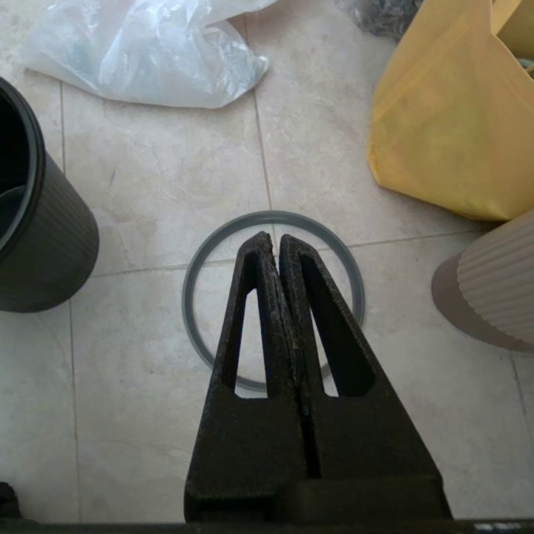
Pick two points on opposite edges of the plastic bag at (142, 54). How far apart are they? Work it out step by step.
True size ≈ 34.8 cm
Opposite edges: (21, 54), (253, 54)
Apparent size = 253 − 21 = 232 px
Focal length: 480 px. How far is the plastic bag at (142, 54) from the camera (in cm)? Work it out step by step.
Distance = focal length × true size ÷ apparent size = 480 × 34.8 ÷ 232 = 72.0 cm
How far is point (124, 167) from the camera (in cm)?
72.2
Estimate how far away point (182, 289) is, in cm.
68.3
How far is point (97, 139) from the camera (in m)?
0.731
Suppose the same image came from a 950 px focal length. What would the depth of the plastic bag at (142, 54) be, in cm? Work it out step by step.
Distance = focal length × true size ÷ apparent size = 950 × 34.8 ÷ 232 = 142.5 cm
